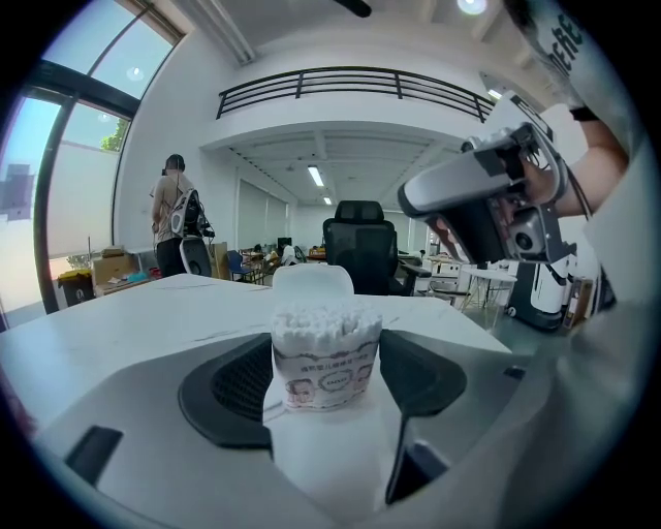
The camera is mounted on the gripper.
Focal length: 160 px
In this image, the depth of the spot at column 233, row 265 is roughly nine feet.
The distance of the spot at column 349, row 164 from the spot at column 218, row 138 is about eight feet.
From the camera's viewpoint, the closer of the spot at column 349, row 164 and the spot at column 279, row 230 is the spot at column 349, row 164.
